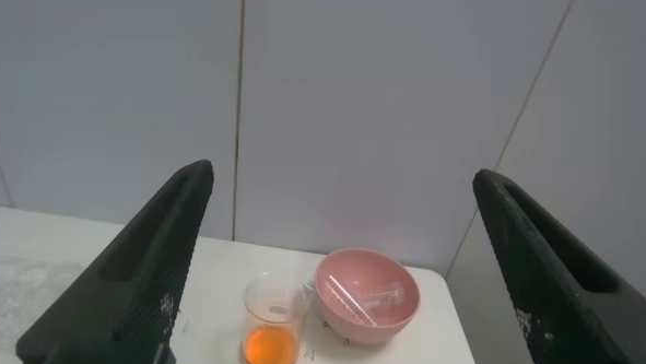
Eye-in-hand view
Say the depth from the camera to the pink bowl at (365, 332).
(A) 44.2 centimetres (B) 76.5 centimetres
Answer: A
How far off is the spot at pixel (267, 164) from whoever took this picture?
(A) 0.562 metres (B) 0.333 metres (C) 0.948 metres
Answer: A
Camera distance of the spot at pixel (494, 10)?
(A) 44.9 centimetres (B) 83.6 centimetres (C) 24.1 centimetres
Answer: A
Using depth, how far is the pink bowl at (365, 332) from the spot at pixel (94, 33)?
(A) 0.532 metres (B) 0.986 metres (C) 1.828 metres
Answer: A
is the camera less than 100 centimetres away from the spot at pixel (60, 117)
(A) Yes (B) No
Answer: A
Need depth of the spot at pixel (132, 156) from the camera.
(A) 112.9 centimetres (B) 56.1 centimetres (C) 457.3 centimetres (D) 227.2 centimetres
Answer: B
